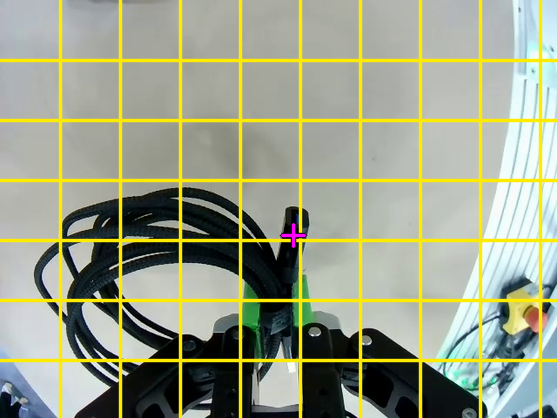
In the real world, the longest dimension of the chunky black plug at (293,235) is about 3.4 cm.
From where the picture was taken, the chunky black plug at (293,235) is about 12.5 cm away.
